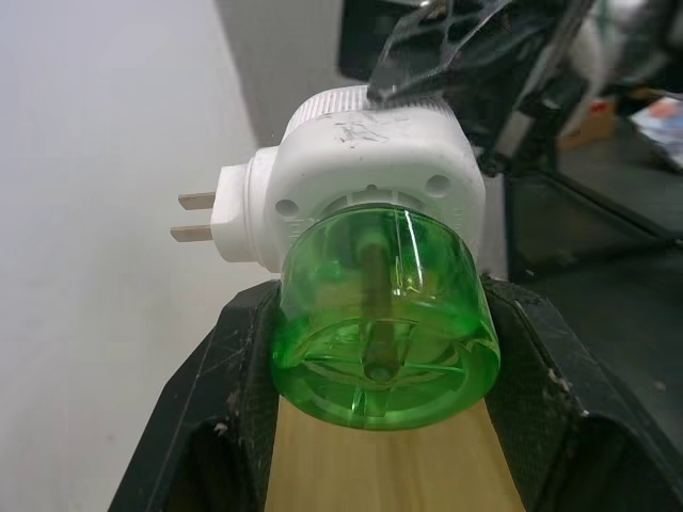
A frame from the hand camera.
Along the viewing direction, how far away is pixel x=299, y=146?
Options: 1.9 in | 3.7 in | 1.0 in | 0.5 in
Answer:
3.7 in
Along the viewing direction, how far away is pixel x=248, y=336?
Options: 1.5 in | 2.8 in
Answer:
2.8 in
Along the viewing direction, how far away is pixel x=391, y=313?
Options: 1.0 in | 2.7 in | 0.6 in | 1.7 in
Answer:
2.7 in
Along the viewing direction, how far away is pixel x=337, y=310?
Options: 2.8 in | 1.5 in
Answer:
2.8 in
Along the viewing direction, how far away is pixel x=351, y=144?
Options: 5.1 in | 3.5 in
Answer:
3.5 in
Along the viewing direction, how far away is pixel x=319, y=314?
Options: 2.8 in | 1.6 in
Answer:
2.8 in
